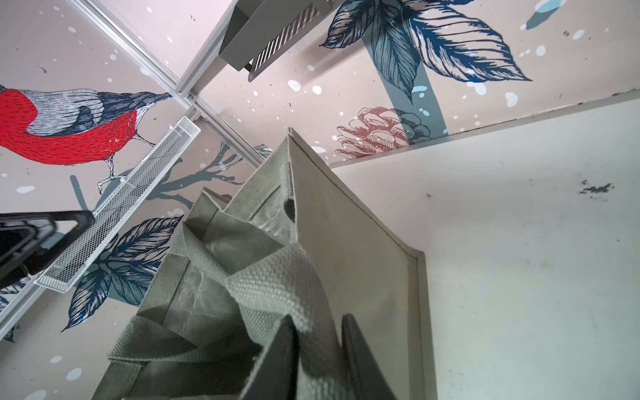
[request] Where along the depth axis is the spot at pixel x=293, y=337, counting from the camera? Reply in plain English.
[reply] It's 81 mm away.
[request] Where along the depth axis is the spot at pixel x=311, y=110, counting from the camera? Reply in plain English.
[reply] It's 610 mm away.
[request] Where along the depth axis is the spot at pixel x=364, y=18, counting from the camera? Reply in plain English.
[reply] It's 405 mm away.
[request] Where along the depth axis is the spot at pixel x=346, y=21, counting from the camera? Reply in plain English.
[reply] It's 419 mm away.
